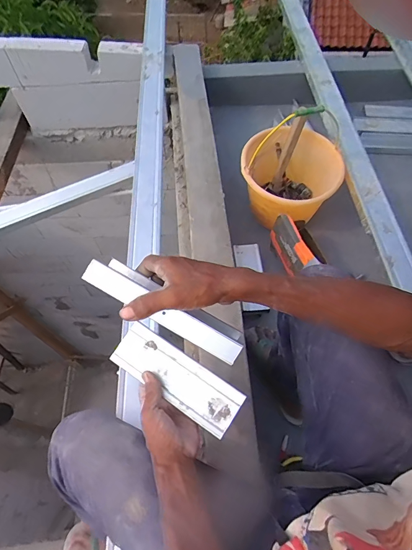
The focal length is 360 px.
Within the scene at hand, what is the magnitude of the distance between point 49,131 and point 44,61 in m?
0.302

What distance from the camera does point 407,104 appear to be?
4.320 ft

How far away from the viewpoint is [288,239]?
0.946 metres

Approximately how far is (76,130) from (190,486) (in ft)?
4.927

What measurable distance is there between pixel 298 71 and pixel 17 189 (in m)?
1.442

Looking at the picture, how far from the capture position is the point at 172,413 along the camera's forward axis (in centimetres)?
55.6

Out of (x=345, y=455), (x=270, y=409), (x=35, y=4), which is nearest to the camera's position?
(x=345, y=455)

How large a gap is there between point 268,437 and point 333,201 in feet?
2.248

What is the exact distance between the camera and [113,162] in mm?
1711

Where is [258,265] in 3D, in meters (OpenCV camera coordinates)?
(0.150, -0.026, 1.031)

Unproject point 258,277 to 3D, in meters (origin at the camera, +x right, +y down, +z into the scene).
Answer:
(0.063, 0.003, 0.434)

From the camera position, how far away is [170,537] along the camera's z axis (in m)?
0.426

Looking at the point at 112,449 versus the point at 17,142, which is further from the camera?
the point at 17,142

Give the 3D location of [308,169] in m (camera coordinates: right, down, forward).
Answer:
(0.305, -0.312, 1.067)

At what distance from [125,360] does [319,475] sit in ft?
1.074

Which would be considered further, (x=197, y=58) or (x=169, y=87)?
(x=169, y=87)

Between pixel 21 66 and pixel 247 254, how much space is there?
1119 mm

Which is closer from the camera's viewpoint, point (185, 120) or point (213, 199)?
point (213, 199)

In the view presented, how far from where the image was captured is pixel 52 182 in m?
1.823

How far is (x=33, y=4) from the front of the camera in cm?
213.3

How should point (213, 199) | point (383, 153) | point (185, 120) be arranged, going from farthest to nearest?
point (383, 153) → point (185, 120) → point (213, 199)

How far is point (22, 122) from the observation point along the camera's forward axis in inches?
59.72

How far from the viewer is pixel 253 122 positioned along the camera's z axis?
132.0cm
